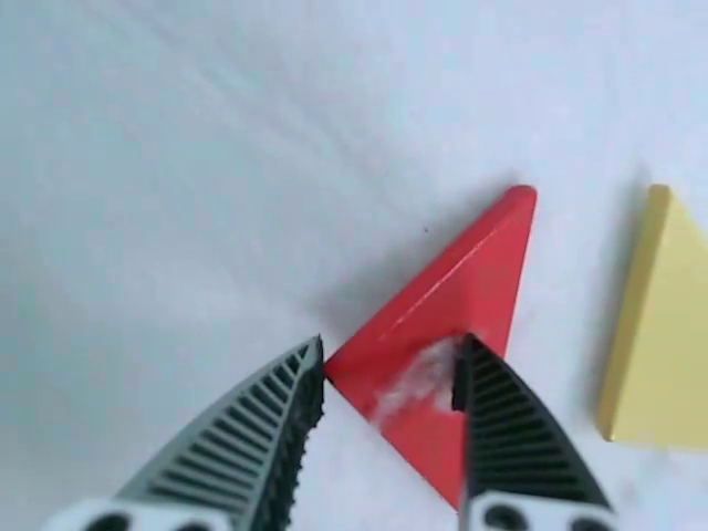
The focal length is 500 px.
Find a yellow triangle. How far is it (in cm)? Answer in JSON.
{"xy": [665, 332], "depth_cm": 11.5}
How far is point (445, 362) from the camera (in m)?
0.120
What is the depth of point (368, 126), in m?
0.109
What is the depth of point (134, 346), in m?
0.124
